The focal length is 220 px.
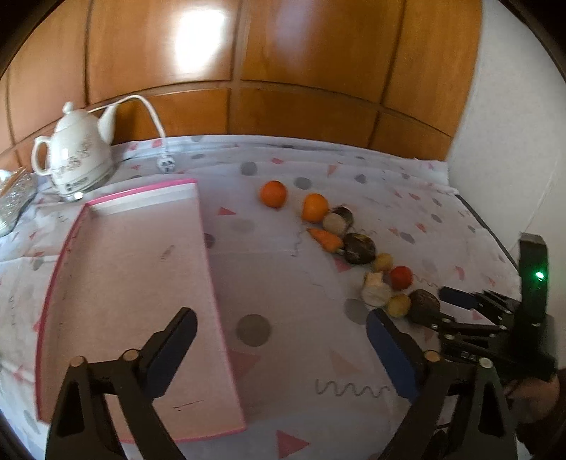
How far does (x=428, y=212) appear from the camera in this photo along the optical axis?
0.393 m

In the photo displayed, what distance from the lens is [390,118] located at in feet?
1.571

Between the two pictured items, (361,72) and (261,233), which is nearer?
(261,233)

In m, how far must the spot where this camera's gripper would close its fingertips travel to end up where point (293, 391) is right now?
0.077

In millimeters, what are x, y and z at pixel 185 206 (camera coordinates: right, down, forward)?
(-130, -55, 271)

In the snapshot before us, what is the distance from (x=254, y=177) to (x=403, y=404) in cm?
37.6

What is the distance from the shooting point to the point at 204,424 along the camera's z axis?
10.8 centimetres

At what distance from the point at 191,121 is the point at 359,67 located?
42.2 cm

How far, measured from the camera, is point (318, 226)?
0.294 meters

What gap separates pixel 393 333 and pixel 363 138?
1.898 feet

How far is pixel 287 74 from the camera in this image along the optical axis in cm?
37.1

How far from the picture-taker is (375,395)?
139mm

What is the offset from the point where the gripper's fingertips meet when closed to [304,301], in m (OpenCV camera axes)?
(0.022, 0.018, 0.073)

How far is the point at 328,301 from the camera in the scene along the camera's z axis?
0.206 m

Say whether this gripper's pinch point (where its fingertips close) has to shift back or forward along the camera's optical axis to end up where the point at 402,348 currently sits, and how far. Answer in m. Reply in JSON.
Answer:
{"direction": "back", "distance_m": 0.059}

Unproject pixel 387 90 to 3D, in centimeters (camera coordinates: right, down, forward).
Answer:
(28.3, -41.6, 41.4)

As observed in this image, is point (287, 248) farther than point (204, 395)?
Yes

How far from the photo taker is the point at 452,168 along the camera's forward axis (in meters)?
0.582

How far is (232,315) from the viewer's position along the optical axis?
18.0cm

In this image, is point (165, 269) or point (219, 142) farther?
point (219, 142)

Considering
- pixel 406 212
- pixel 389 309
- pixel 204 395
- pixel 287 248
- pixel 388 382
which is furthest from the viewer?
pixel 406 212

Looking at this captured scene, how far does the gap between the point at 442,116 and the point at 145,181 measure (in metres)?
0.838

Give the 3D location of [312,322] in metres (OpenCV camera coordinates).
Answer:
(0.028, 0.068, 0.187)

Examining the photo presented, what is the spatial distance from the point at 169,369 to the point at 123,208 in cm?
27.4

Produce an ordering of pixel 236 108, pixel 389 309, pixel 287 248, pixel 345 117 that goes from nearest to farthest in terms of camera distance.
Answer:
1. pixel 389 309
2. pixel 287 248
3. pixel 236 108
4. pixel 345 117

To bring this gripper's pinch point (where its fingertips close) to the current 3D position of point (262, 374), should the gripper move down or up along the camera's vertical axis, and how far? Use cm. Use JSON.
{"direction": "down", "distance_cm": 6.4}

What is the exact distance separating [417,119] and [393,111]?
100 mm
